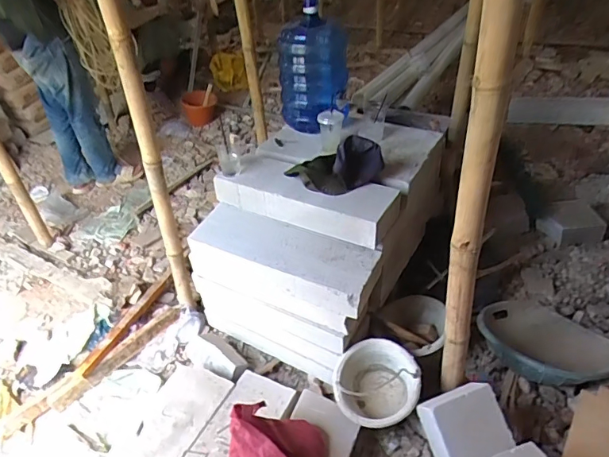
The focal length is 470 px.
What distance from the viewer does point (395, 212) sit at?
151.2 centimetres

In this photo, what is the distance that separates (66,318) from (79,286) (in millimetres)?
158

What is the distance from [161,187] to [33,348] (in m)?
0.886

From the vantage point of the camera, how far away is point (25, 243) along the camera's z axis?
7.457ft

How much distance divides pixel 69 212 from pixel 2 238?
362mm

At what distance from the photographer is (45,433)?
5.039ft

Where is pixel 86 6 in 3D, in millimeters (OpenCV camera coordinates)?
(-974, -991, 2093)

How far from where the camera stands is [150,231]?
2.342 meters

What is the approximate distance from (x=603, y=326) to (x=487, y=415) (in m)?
0.709

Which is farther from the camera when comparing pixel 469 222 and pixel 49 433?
pixel 49 433

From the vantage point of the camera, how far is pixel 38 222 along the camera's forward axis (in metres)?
2.124

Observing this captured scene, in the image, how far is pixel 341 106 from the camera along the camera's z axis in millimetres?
1697

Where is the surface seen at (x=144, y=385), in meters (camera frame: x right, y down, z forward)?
(-0.568, 0.559, 1.650)

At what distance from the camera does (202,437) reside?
1.432 meters

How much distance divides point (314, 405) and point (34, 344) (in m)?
1.165

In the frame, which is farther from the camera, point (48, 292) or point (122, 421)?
point (48, 292)

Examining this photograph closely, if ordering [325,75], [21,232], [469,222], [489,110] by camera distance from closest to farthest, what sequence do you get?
[489,110] → [469,222] → [325,75] → [21,232]

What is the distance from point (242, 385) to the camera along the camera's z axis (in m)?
1.567

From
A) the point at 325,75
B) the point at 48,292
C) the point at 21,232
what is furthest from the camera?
the point at 21,232

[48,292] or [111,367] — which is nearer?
[111,367]

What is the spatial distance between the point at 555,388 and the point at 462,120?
1.154 meters

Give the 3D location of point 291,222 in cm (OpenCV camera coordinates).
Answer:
(-4.4, -2.0, 150.7)

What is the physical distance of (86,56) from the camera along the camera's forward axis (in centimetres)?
219.2
